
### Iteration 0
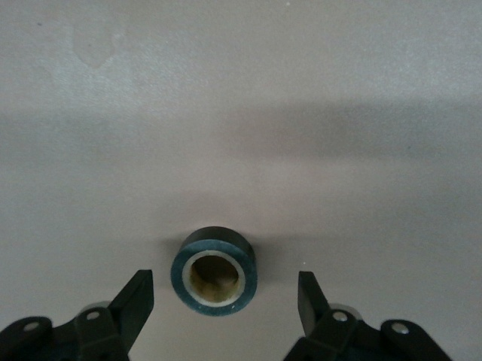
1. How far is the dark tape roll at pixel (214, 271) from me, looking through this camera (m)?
0.190 metres.
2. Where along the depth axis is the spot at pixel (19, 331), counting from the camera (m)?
0.098 metres.

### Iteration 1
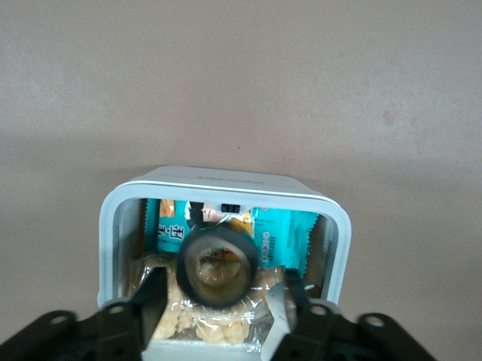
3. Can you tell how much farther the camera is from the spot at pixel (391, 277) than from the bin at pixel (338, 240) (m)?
0.149 metres.
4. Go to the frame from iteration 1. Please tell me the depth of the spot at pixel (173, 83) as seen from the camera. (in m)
0.268 metres.
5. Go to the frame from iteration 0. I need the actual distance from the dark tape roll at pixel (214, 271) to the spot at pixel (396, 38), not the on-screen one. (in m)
0.171 metres.
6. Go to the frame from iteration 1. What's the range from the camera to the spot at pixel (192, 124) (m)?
0.276 metres.
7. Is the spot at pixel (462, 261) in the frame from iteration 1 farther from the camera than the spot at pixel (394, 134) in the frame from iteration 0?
Yes.
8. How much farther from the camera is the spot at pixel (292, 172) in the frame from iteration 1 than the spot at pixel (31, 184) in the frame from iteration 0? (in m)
0.110 metres.
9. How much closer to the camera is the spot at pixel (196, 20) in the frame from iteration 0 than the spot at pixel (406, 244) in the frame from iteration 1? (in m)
0.162 metres.
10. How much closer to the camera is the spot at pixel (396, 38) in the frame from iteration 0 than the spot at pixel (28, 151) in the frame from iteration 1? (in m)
0.121 metres.
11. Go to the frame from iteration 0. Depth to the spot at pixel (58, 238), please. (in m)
0.190 metres.
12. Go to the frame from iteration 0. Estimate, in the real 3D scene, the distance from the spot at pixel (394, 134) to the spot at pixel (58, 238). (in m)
0.218 metres.
